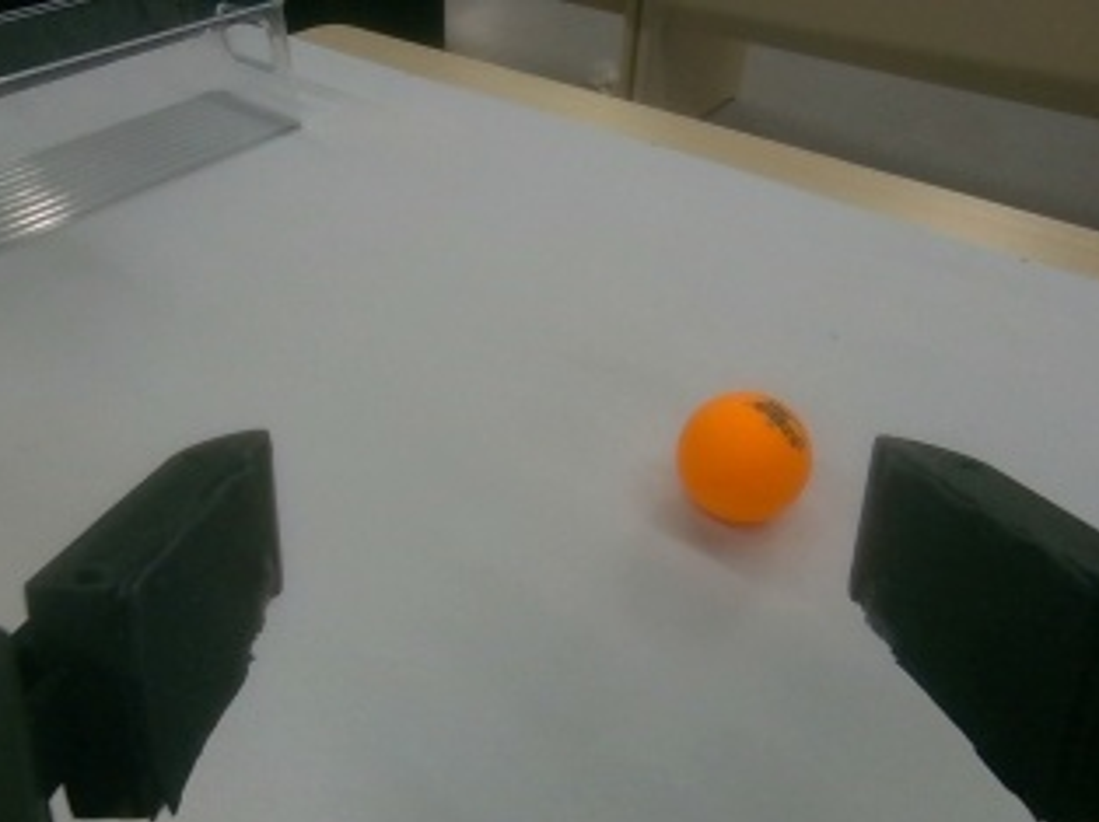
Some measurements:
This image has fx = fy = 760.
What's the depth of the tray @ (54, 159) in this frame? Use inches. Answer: About 14.8 in.
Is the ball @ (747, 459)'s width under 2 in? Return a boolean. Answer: true
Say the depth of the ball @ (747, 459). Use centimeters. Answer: Estimated at 22.2 cm.
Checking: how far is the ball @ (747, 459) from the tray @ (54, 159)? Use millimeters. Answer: The distance is about 360 mm.
